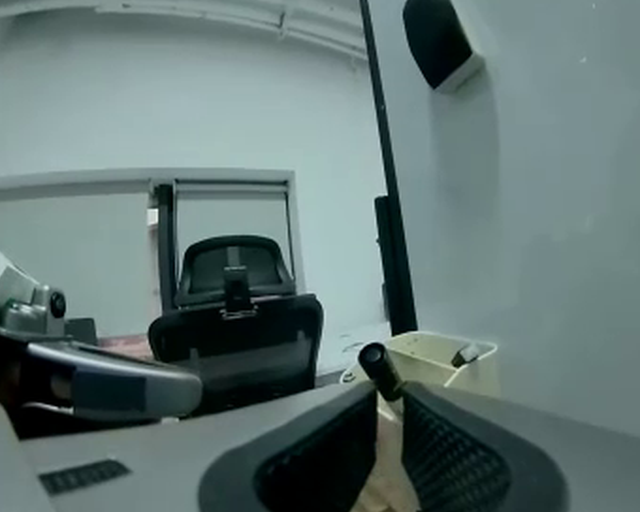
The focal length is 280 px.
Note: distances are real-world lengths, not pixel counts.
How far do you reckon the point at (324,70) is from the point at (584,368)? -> 2.415 meters
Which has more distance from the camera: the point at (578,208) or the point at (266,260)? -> The point at (266,260)
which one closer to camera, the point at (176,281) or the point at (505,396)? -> The point at (505,396)
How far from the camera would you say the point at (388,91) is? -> 0.315 meters
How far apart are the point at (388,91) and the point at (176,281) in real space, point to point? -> 1.729 meters
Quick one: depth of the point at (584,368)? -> 0.127 meters
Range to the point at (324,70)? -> 1.996 meters
